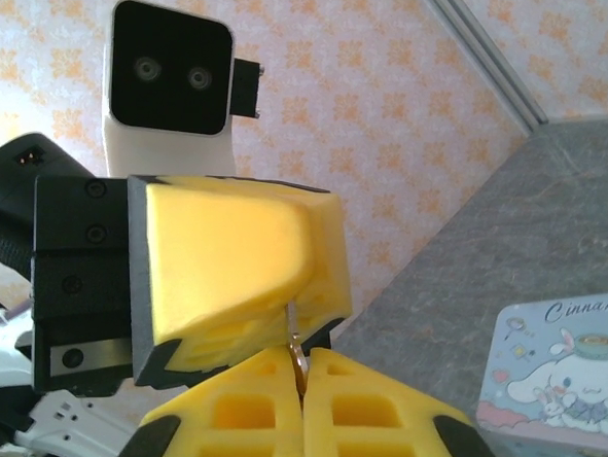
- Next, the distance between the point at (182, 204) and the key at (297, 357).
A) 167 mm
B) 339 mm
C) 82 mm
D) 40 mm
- D)
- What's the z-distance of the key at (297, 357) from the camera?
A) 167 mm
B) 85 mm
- B)
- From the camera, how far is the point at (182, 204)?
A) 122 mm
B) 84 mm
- B)
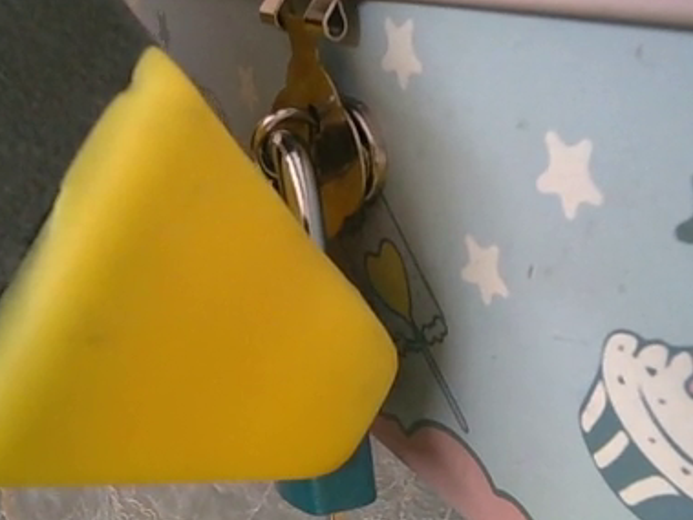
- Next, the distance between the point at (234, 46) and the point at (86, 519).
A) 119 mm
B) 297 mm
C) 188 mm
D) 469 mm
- C)
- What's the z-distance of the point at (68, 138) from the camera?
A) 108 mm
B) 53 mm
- B)
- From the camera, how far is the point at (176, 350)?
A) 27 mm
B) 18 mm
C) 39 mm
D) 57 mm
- D)
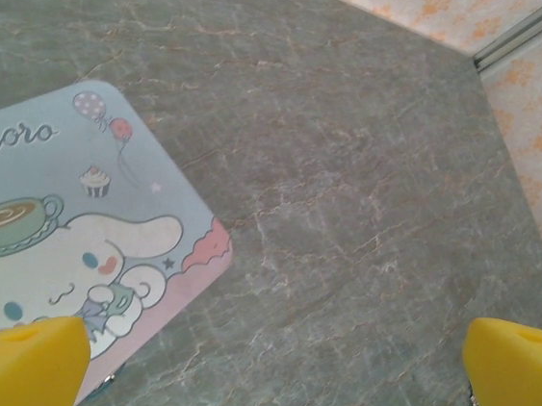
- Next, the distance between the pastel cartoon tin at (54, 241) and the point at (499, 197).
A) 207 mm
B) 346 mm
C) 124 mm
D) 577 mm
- D)
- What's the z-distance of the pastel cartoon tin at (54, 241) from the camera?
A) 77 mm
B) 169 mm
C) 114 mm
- B)
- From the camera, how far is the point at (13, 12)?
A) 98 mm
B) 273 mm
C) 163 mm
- B)
